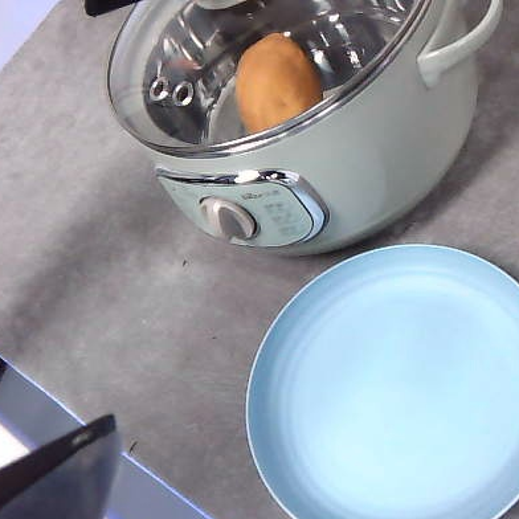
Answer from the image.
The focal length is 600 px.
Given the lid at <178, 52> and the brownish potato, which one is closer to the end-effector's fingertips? The brownish potato
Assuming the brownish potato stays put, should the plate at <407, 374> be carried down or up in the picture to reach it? Up
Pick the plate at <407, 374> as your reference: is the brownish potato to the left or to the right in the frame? Left
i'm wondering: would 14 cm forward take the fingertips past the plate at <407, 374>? No
